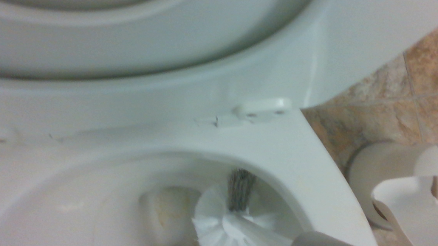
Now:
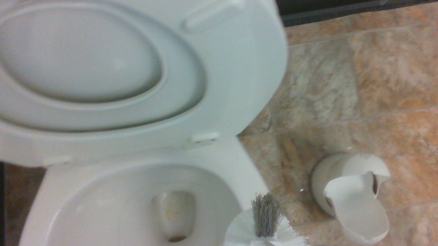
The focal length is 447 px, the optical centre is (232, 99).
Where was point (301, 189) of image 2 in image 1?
hidden
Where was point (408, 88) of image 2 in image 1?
out of view
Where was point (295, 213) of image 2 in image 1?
hidden
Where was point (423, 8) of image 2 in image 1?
out of view
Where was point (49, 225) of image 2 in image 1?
out of view
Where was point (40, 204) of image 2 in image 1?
out of view
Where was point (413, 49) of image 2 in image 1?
out of view
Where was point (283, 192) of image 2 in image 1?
hidden
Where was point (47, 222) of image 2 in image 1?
out of view
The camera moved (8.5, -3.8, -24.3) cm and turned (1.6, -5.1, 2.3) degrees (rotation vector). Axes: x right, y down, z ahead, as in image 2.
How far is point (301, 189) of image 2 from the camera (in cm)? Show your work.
In image 1: hidden, so can't triangulate
Depth: about 91.6 cm
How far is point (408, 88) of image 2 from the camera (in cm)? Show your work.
In image 1: out of view, so can't triangulate
Depth: about 97.7 cm
